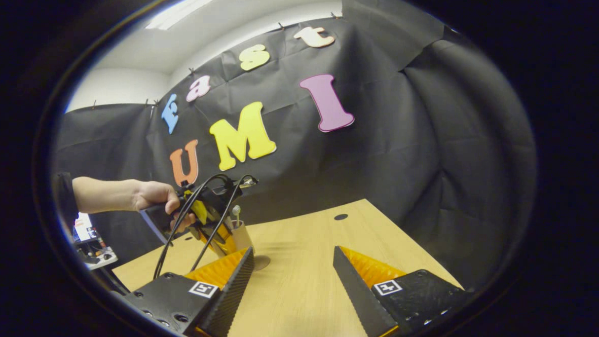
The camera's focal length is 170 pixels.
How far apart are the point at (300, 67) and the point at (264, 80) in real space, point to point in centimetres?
I get 21.2 cm.
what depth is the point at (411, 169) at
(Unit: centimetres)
56.2 cm, roughly.
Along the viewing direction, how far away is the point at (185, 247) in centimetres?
Looks like 57.0 cm.
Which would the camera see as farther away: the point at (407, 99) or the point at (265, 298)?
The point at (407, 99) is the more distant one.
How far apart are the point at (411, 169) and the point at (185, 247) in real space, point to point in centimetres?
Around 112.8 cm, point to point.
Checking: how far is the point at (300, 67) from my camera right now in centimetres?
Depth: 67.8 cm.
